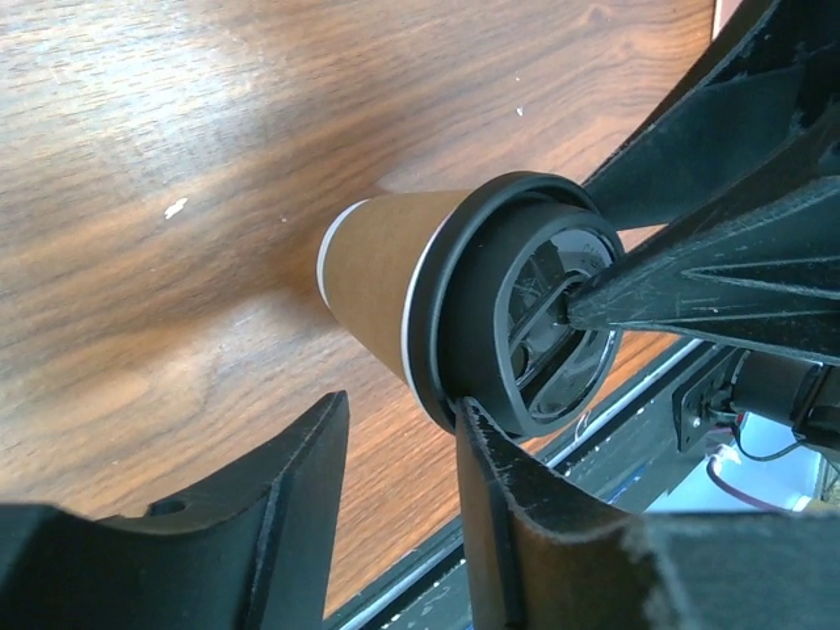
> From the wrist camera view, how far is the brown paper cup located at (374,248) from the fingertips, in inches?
From the fingertips, the distance to the brown paper cup located at (374,248) comes to 2.1 inches.
